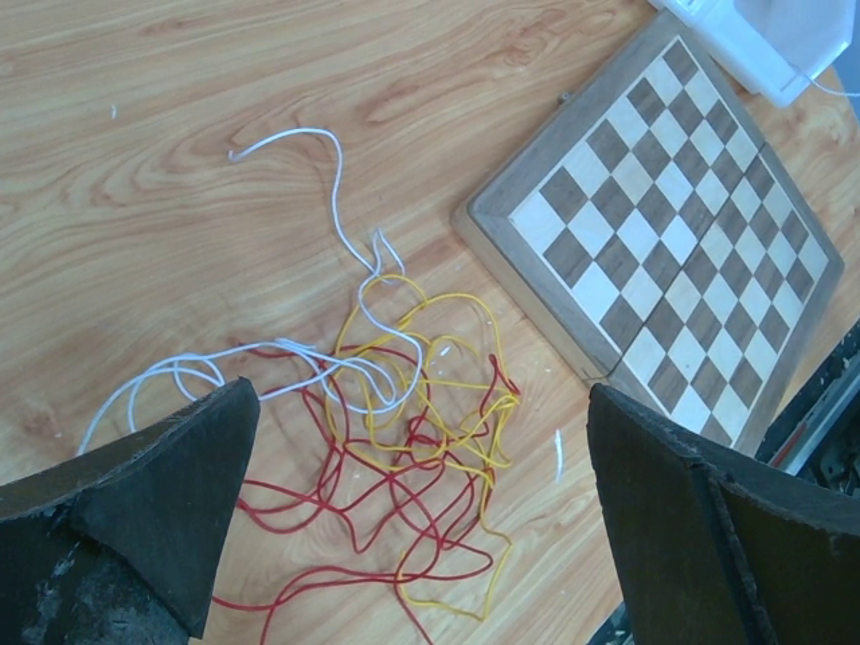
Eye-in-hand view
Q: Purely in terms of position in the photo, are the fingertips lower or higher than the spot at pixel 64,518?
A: higher
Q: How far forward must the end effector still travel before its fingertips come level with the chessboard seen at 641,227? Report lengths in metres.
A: 0.235
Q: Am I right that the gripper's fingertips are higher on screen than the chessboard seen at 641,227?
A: no
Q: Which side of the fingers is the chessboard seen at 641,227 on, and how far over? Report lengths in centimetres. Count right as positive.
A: 15.5
